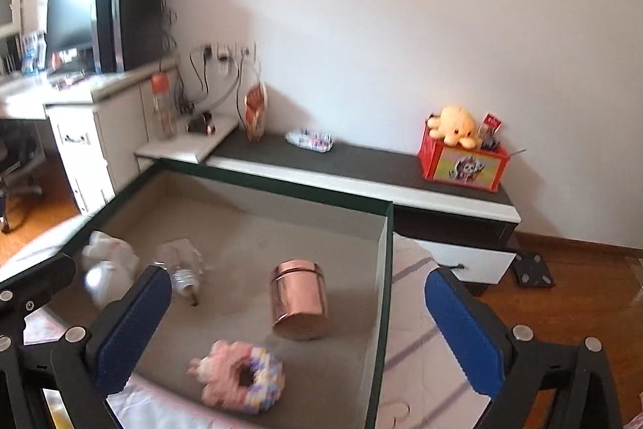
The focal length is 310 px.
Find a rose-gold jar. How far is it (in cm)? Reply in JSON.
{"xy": [300, 312], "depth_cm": 20.0}
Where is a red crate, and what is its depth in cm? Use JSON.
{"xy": [453, 165], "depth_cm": 100.9}
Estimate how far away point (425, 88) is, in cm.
109.3
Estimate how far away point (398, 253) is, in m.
0.31
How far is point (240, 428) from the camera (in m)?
0.14
